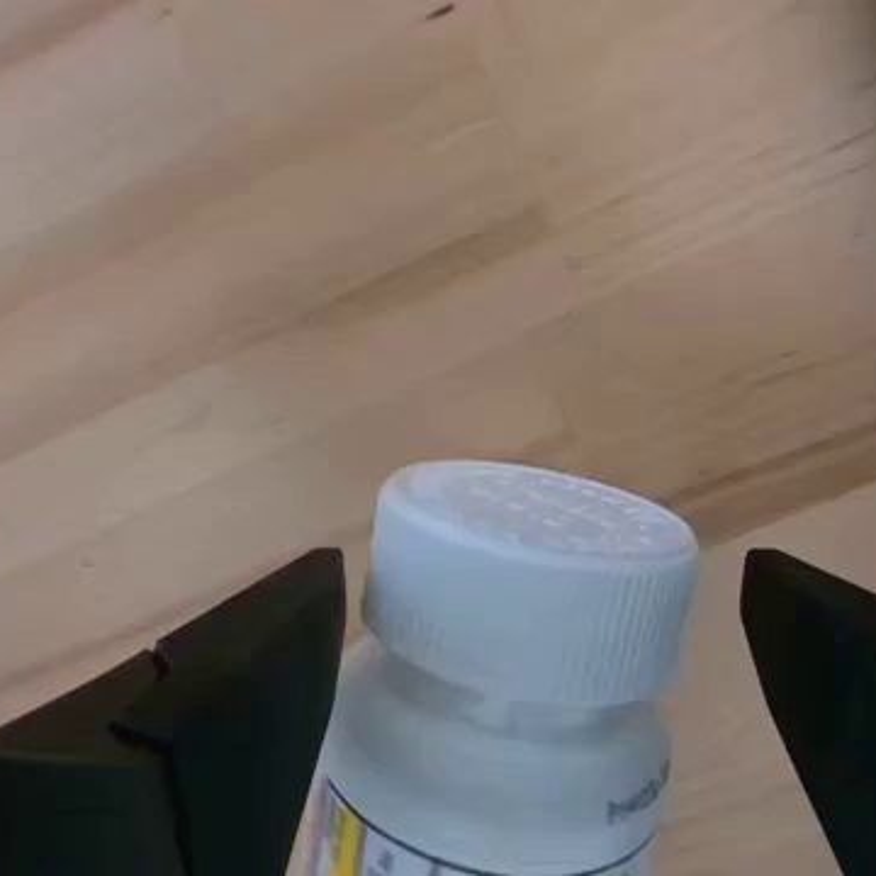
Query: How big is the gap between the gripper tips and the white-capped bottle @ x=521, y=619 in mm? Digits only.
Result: 18
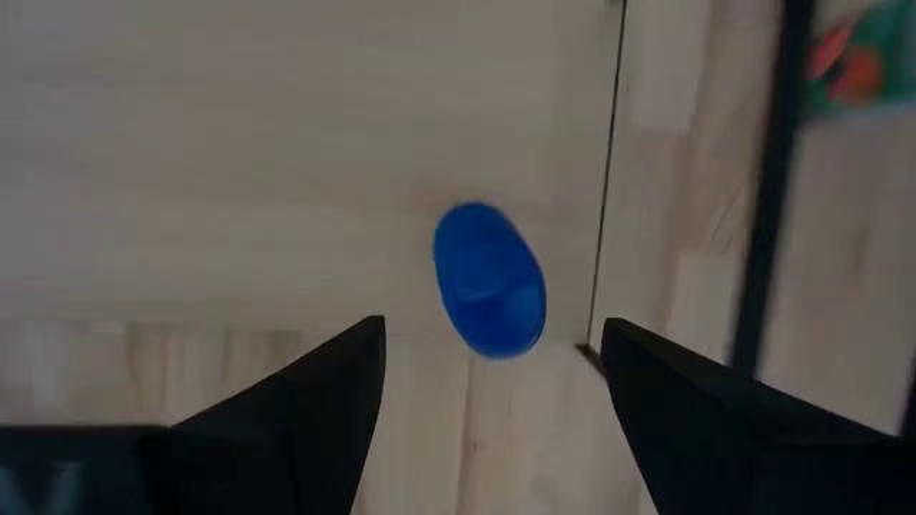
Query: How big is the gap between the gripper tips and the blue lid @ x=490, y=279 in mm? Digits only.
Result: 68
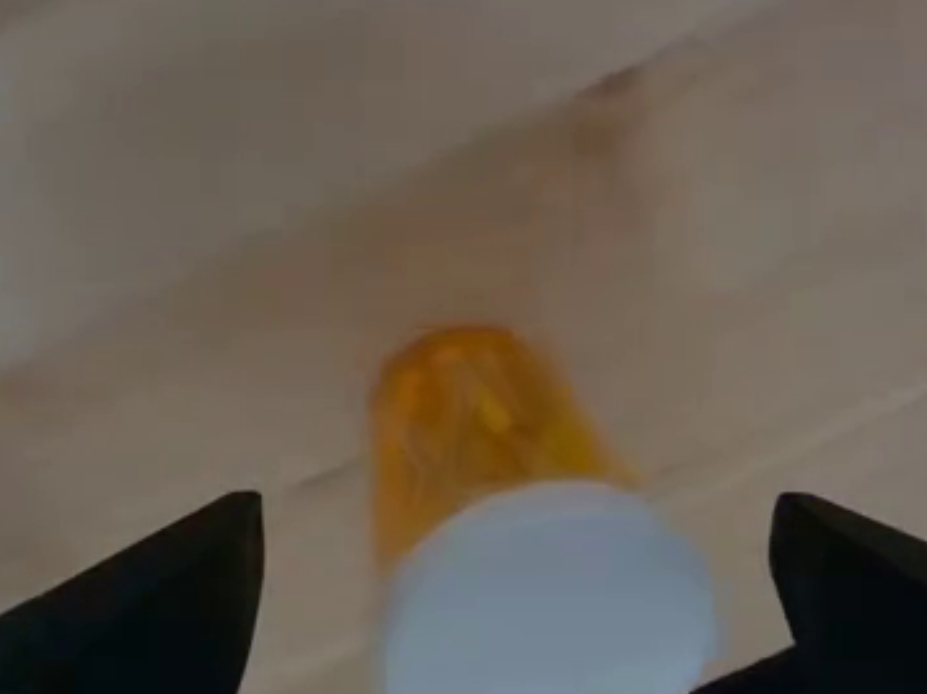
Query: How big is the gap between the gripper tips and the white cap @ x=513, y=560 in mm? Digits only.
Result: 7
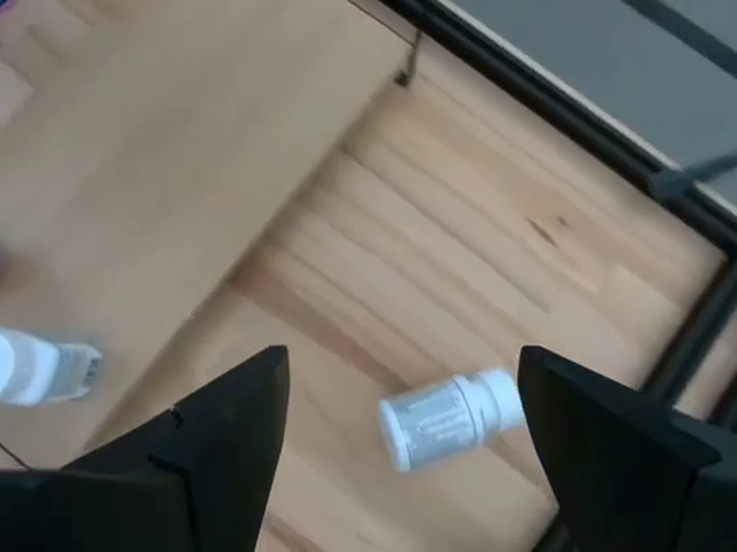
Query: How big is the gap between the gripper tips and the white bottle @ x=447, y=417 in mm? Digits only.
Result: 244
